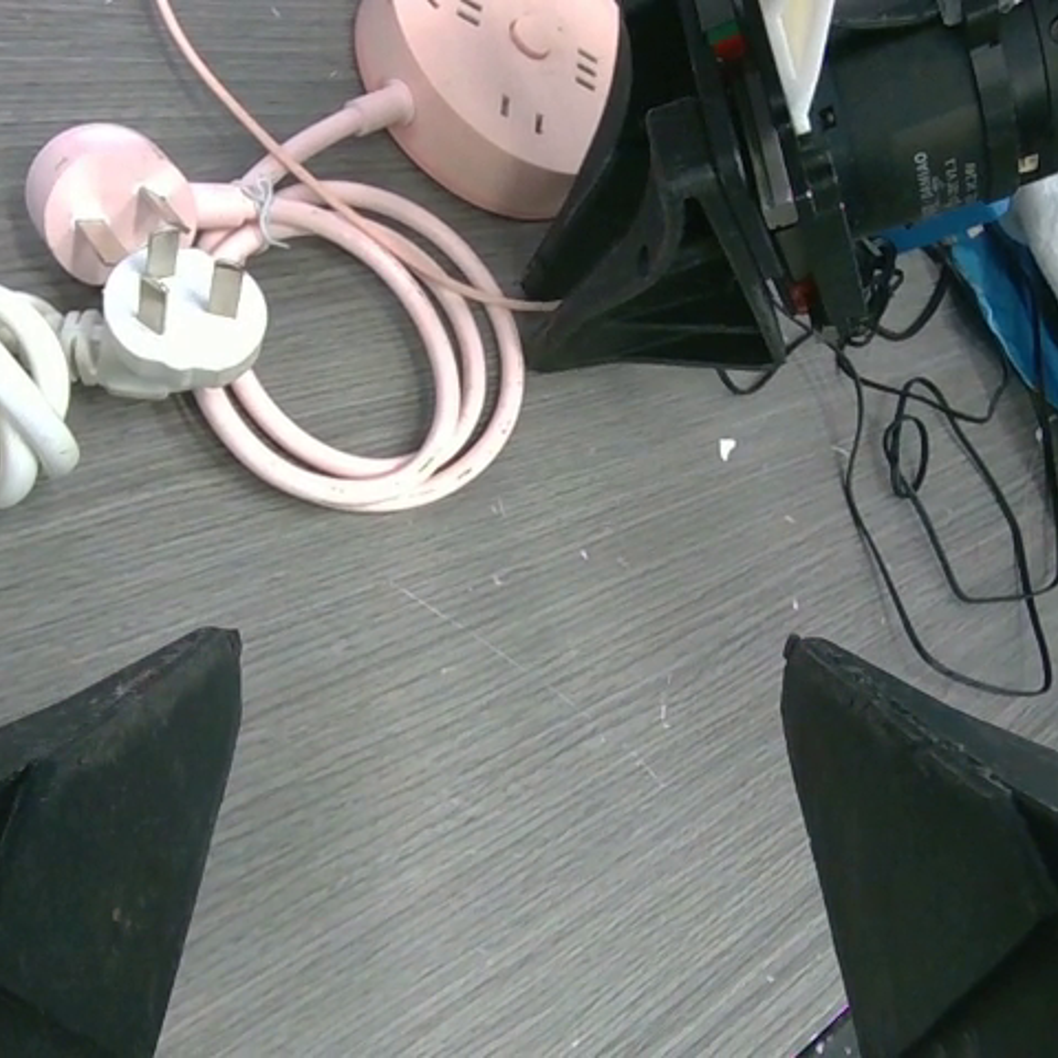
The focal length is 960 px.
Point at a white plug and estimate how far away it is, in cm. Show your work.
Location: (184, 303)
Opposite edges: (105, 297), (256, 353)
Size in pixels = sqrt((256 - 105)^2 + (353 - 297)^2) = 161 px
Physical size: about 3.3 cm
Distance from the camera = focal length * physical size / size in pixels = 960 * 3.3 / 161 = 19.7 cm
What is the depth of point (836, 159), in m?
0.21
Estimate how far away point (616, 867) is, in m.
0.28
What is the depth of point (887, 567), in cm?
38.6
